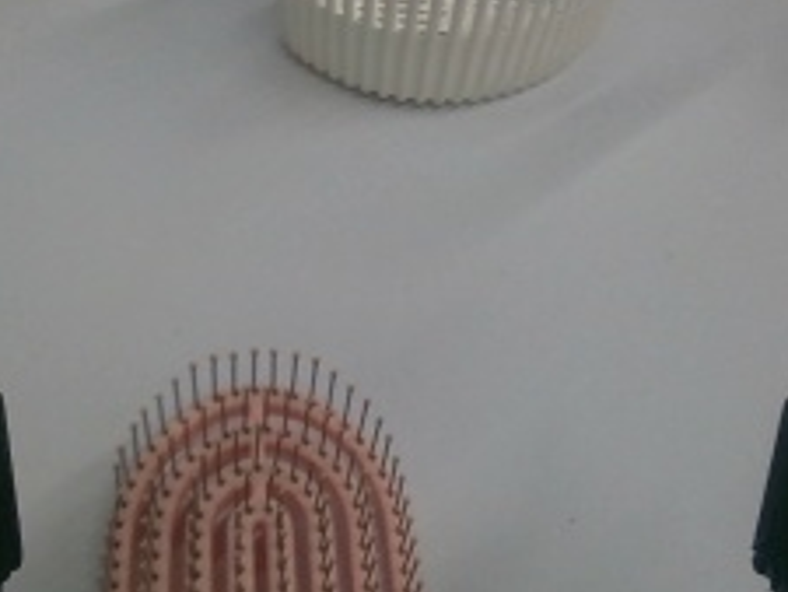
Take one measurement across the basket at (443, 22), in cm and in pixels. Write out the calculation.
True size ≈ 12.5 cm
Edges: (281, 28), (597, 28)
Size in pixels = 597 - 281 = 316 px
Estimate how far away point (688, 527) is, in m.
0.200
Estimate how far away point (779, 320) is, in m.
0.241
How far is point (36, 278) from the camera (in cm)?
24.0
